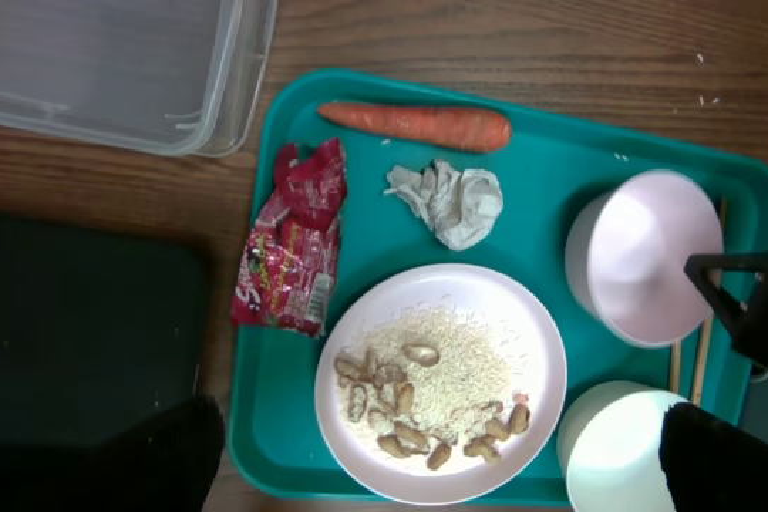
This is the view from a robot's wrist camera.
Which direction, right or left, must x grow across the image so that the red wrapper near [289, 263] gets a larger x than the orange carrot?
Left
Tapping the orange carrot on its left side as the camera sees it: will that move the orange carrot away from the red wrapper?
Yes
Rotate the picture 90 degrees anticlockwise: which edge, bottom or top, is the white bowl near [649, 225] now closer to?
Top
